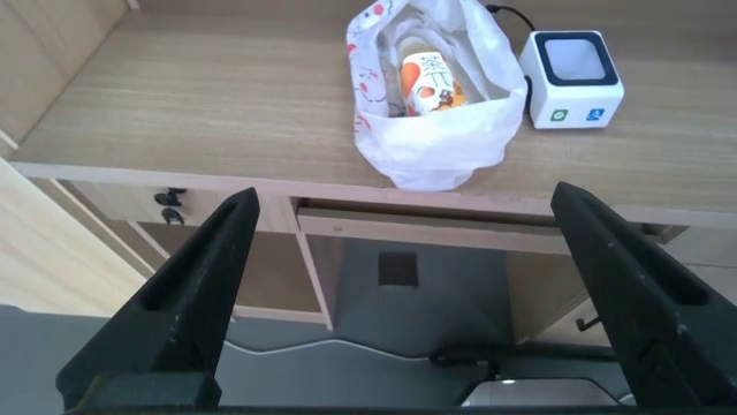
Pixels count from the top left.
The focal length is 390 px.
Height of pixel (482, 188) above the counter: 0.0 centimetres.
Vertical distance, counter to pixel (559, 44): 6.5 centimetres.
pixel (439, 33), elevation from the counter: 1.9 centimetres.
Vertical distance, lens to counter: 33.6 centimetres.
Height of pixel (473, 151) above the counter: 4.8 centimetres.
